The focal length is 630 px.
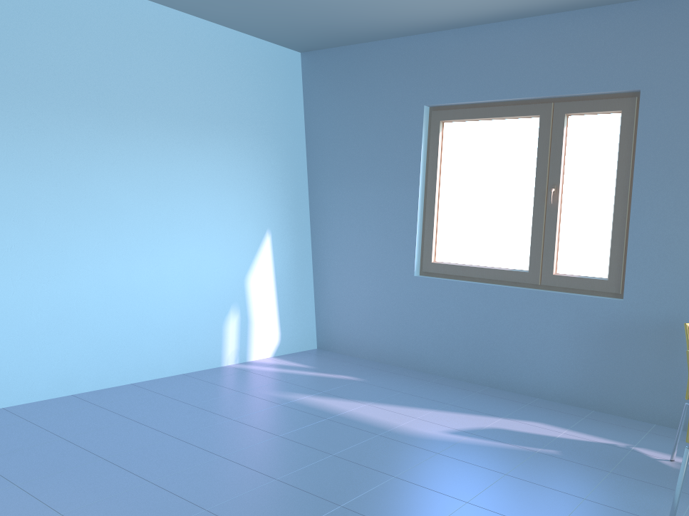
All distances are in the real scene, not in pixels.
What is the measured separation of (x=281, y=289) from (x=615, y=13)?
9.86ft

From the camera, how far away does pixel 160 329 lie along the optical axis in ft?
13.7

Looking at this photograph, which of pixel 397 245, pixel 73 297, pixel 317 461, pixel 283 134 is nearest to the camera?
pixel 317 461

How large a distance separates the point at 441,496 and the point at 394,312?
90.5 inches

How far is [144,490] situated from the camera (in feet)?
8.35

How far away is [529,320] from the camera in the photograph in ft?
13.8

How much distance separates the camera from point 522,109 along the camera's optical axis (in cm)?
426

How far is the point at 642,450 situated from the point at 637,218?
4.42 ft

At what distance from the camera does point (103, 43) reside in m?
3.89

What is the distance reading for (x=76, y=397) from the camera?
3.69 m

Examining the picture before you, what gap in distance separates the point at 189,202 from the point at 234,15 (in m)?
1.35

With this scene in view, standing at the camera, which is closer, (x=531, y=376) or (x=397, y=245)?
(x=531, y=376)

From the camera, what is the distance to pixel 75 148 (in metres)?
3.71

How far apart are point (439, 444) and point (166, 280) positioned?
207 centimetres

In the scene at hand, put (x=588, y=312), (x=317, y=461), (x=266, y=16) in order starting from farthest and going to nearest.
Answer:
1. (x=266, y=16)
2. (x=588, y=312)
3. (x=317, y=461)

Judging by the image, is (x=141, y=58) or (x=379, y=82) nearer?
(x=141, y=58)

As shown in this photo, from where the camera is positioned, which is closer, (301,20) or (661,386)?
(661,386)

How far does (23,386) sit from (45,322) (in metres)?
0.37

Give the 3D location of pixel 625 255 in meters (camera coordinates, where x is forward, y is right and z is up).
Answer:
(3.91, 1.73, 0.02)

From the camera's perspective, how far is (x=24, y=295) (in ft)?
11.4

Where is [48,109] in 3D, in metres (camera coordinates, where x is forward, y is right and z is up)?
(3.59, -1.69, 0.85)

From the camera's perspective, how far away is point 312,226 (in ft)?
17.6

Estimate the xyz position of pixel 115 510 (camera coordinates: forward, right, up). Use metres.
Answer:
(2.37, -0.86, -0.95)
